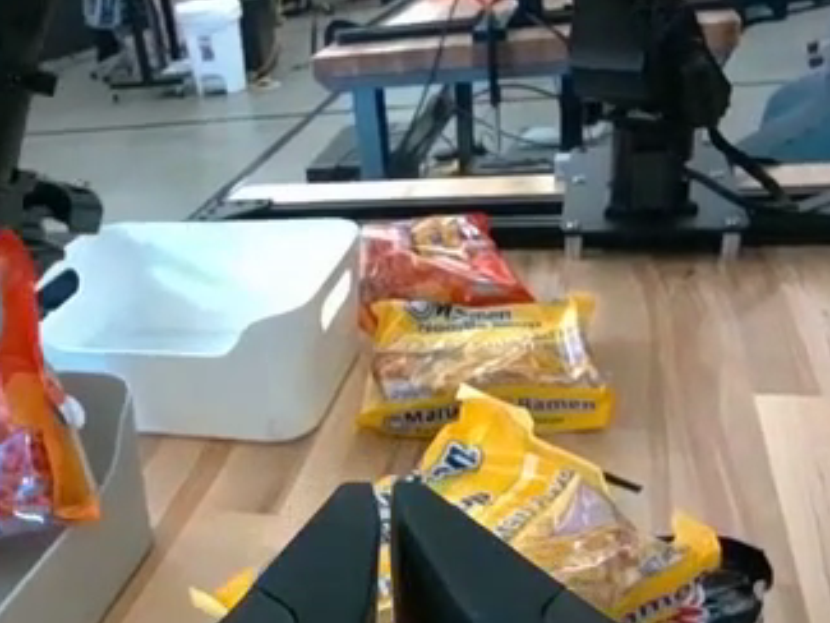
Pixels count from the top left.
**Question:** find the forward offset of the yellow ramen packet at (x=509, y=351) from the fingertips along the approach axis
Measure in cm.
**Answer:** 32.3 cm

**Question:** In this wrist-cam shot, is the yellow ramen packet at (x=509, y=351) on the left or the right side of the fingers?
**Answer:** Right

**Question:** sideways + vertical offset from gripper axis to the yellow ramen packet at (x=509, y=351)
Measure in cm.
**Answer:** Right by 9.2 cm, down by 8.0 cm

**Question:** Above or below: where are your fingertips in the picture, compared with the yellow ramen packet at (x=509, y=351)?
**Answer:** Below

